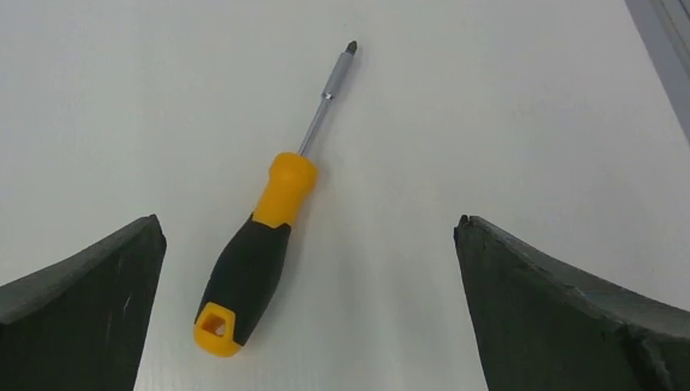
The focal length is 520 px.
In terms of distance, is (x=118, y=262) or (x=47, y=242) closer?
(x=118, y=262)

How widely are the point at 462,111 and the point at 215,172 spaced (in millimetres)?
149

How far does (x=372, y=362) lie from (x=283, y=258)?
68mm

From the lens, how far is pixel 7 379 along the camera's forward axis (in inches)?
2.88

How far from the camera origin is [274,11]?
331 mm

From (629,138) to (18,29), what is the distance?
39.2cm

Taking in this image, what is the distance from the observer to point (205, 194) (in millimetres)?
289

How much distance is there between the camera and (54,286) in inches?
3.57

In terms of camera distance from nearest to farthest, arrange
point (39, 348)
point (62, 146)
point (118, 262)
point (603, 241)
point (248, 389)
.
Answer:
point (39, 348) → point (118, 262) → point (248, 389) → point (603, 241) → point (62, 146)

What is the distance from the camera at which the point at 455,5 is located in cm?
32.9

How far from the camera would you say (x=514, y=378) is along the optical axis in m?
0.112

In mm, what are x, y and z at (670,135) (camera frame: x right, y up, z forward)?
(182, 34, 297)

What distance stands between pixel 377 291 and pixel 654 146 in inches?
6.92

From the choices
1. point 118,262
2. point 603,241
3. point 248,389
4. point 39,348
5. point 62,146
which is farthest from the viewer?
point 62,146

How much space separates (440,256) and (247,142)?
12.7 centimetres

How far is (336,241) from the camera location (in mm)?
280

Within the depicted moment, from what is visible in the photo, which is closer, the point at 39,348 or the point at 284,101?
the point at 39,348

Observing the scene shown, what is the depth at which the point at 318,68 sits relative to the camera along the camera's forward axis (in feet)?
1.035

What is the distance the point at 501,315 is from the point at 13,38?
14.07 inches

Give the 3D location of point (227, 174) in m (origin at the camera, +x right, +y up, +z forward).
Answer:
(-0.068, 0.012, 0.293)

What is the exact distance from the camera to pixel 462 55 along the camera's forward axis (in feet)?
1.040

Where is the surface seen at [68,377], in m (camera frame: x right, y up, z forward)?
(-0.050, -0.033, 0.092)

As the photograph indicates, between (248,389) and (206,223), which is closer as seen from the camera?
(248,389)
